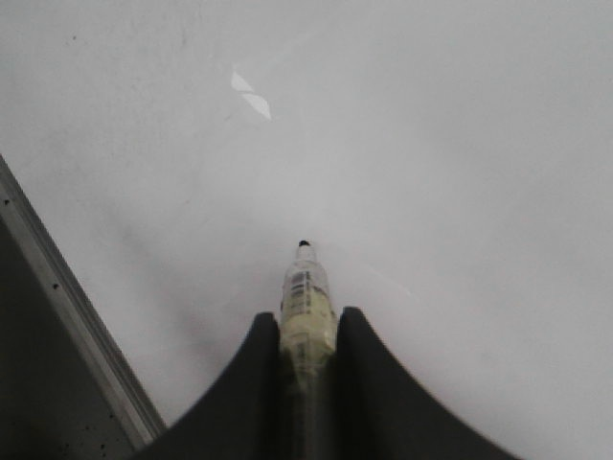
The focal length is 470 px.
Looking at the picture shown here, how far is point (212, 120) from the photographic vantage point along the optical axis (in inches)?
8.51

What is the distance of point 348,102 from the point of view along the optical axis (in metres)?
0.187

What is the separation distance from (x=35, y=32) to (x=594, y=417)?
32.8 centimetres

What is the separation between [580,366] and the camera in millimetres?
148

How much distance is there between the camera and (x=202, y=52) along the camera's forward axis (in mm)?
220

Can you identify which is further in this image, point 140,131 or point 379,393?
point 140,131

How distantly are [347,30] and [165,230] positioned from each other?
123mm

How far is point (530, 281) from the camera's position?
156mm

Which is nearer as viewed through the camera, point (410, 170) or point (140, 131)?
point (410, 170)

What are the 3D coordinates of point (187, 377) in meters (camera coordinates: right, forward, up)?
(-0.056, 0.216, -0.072)

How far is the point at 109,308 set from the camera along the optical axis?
0.772 feet

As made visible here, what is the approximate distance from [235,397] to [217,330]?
0.137m

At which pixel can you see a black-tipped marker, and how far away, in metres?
[306,288], 0.116 metres

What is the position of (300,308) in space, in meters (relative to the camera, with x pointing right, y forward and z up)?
(-0.002, 0.109, -0.020)

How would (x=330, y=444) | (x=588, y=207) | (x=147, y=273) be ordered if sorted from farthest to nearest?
(x=147, y=273), (x=588, y=207), (x=330, y=444)

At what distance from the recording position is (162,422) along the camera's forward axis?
217 millimetres

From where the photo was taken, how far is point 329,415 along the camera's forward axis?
0.268ft
